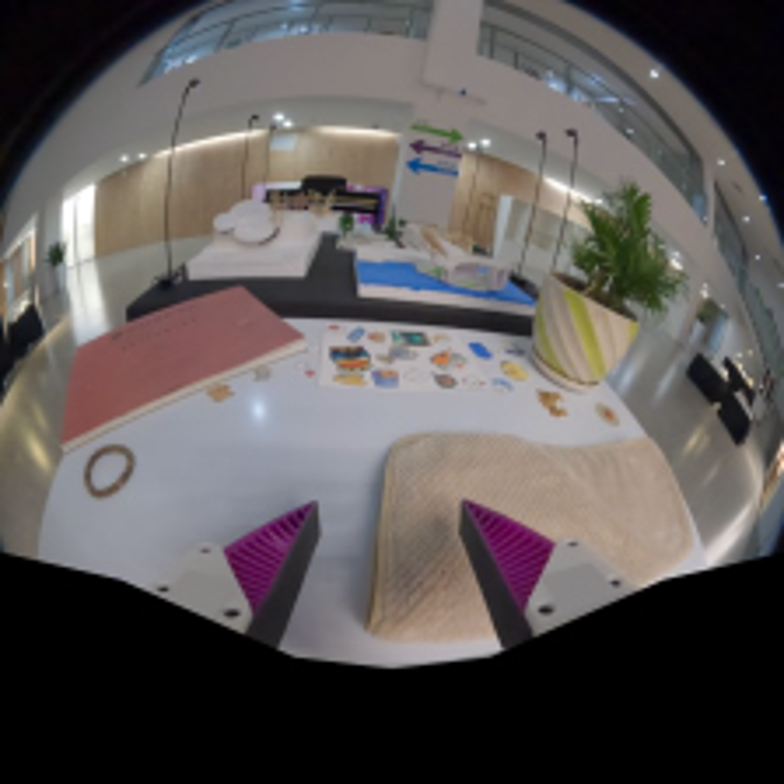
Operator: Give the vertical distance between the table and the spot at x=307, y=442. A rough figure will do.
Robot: 0 cm
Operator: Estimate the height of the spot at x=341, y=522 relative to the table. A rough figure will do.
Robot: 0 cm
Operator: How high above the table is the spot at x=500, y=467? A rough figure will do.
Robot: 2 cm
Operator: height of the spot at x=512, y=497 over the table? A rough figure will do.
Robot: 2 cm
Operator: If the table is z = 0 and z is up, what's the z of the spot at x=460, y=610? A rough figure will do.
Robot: 2 cm
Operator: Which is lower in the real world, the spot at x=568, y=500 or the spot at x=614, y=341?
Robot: the spot at x=568, y=500
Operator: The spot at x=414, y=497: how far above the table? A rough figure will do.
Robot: 2 cm
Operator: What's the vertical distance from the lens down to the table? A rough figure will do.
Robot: 22 cm
